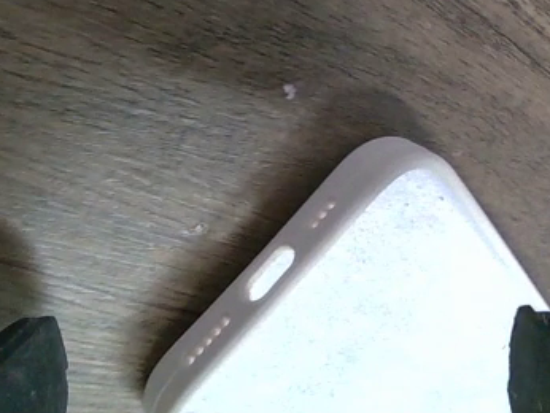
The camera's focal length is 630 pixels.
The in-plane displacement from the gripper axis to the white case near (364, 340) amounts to 1.8cm to the right and 3.1cm down.
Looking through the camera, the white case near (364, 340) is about 13.9cm away.
